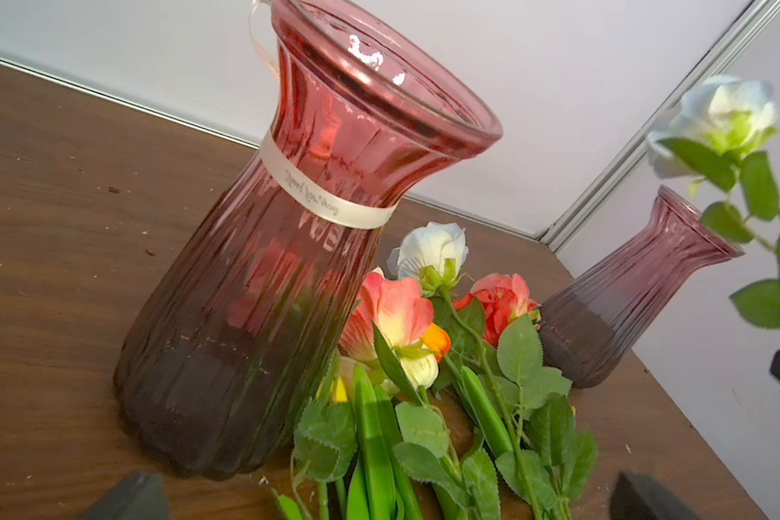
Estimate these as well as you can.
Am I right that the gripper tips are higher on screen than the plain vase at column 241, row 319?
no

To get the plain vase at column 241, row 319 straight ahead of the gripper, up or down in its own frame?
down

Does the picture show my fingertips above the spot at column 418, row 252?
no

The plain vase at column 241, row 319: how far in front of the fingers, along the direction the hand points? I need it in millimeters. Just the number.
94

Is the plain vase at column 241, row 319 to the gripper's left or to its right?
left

